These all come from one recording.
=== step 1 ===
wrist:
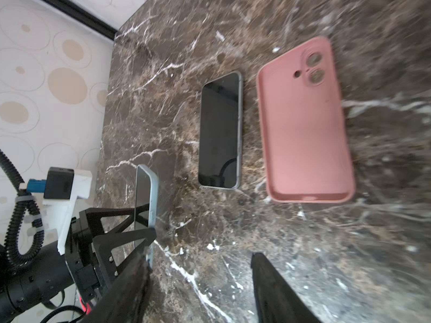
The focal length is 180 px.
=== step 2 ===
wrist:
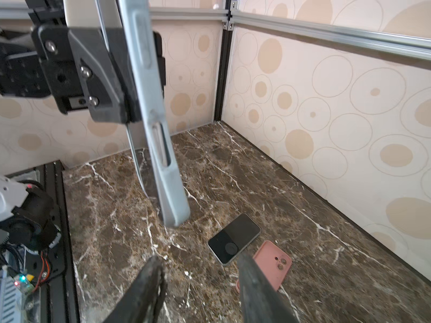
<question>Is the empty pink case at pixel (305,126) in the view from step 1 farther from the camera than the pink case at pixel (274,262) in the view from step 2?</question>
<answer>no</answer>
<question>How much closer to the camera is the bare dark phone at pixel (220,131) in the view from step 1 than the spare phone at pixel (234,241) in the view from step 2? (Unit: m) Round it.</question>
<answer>0.23 m</answer>
